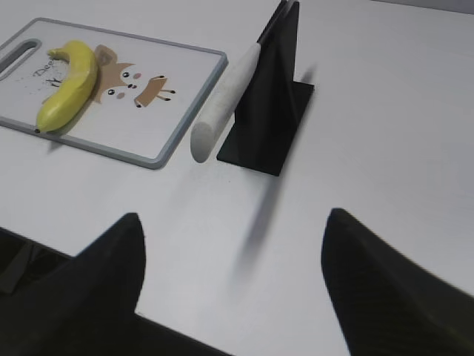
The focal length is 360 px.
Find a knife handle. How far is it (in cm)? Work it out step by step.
Pixel: (222, 104)
Edges: (211, 93), (235, 107)
Apparent size = sqrt((235 - 211)^2 + (107 - 93)^2) = 28 px
Actual size: about 2.2 cm
Distance from the camera = focal length * actual size / apparent size = 360 * 2.2 / 28 = 28.3 cm
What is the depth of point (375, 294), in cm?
8.5
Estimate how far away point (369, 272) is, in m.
0.088
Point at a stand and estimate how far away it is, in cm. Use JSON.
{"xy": [269, 112], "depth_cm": 40.9}
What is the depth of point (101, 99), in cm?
50.0
